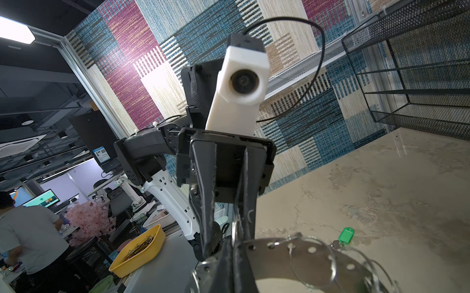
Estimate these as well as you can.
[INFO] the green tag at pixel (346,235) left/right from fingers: 28 cm right.
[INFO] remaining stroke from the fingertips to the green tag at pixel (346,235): 20 cm.
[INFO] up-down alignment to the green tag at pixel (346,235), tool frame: 27 cm down.
